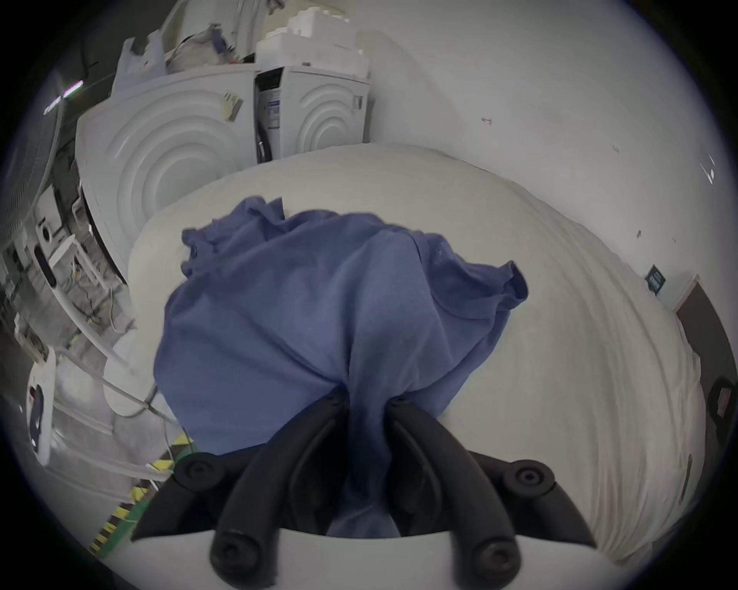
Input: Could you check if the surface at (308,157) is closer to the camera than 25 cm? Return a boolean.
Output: False
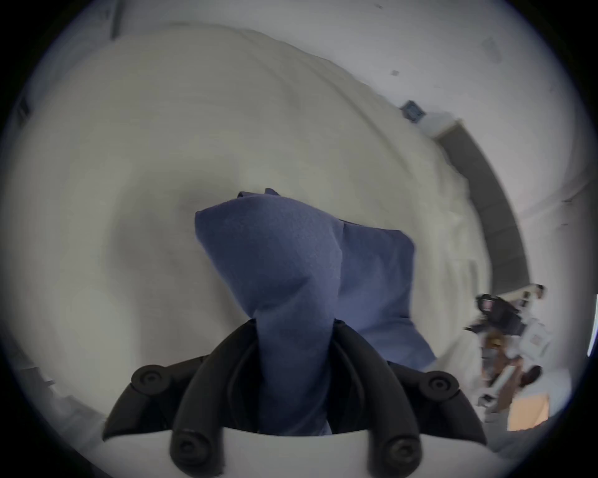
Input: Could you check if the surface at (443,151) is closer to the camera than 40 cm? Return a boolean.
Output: False
